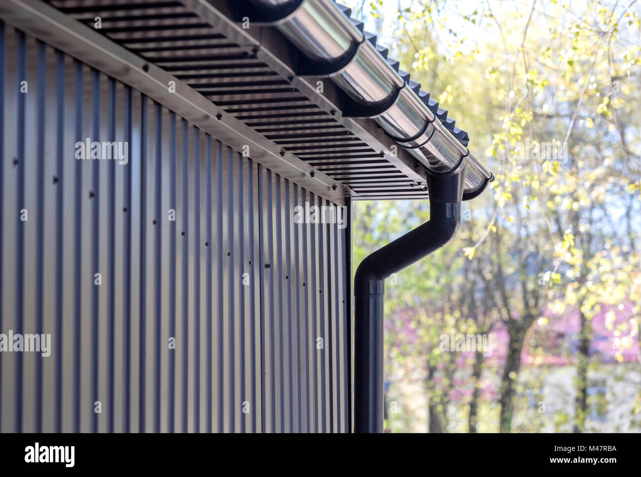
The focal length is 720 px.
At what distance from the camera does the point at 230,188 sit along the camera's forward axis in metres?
4.67

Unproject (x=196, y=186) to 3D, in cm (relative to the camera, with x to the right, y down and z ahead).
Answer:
(-72, -31, 423)

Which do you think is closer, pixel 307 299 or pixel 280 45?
pixel 280 45

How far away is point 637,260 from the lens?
54.9 ft

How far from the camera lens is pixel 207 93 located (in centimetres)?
404

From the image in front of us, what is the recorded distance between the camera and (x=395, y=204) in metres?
19.2

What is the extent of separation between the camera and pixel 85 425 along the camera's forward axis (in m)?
3.13

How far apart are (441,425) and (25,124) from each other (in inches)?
748

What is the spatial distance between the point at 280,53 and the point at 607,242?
14.9 metres

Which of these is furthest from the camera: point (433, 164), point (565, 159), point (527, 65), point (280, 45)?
point (565, 159)

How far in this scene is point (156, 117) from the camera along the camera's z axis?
383 cm

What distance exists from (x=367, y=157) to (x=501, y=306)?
596 inches

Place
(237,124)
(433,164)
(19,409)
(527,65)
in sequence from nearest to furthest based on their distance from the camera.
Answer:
(19,409) < (237,124) < (433,164) < (527,65)

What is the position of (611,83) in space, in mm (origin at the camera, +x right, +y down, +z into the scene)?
(3571, -1911, 8906)

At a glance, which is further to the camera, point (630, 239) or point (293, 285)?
point (630, 239)

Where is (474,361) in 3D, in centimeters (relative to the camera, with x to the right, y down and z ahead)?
(428, 343, 2016)

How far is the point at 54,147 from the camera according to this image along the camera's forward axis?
10.0 ft

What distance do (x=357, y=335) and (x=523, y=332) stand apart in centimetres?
1370

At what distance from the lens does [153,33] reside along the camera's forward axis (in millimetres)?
3242

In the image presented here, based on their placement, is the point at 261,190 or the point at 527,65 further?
the point at 527,65

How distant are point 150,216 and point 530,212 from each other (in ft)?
53.6

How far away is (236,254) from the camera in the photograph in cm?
470

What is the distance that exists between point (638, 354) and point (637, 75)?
6.63 m
